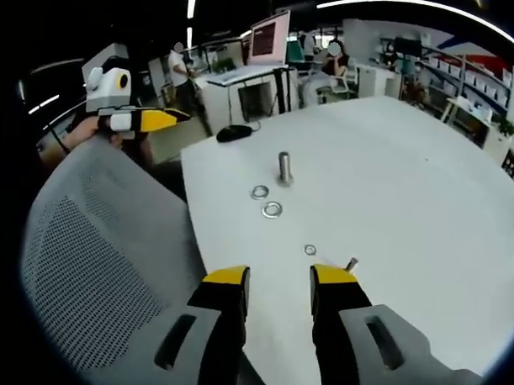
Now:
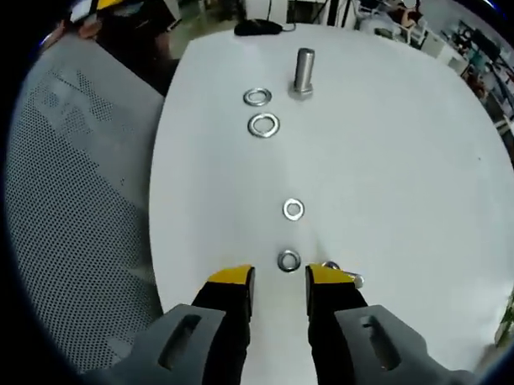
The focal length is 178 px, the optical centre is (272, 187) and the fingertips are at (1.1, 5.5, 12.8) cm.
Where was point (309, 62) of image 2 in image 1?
[287, 161]
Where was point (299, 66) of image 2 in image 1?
[281, 166]
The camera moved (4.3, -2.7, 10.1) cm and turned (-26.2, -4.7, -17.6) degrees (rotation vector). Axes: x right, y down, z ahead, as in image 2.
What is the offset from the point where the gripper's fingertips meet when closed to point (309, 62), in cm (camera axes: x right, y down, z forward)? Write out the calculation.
Same point in image 1: (287, 161)
Lens distortion: too large to triangulate
Estimated depth: about 15.5 cm
Right of the camera: about 4.0 cm
Down from the camera: about -13.5 cm
Offset = (right, down, depth) - fingertips = (4.0, -13.5, 15.5) - (1.1, 5.5, 12.8) = (2.9, -19.0, 2.7) cm
Between the fingers? no
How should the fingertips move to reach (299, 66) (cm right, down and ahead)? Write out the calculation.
Same point in image 1: (281, 166)
Lens distortion: too large to triangulate
Estimated depth: about 16.5 cm
Right of the camera: about 3.0 cm
Down from the camera: about -13.6 cm
Offset = (right, down, depth) - fingertips = (3.0, -13.6, 16.5) - (1.1, 5.5, 12.8) = (1.9, -19.1, 3.7) cm
Between the fingers? no
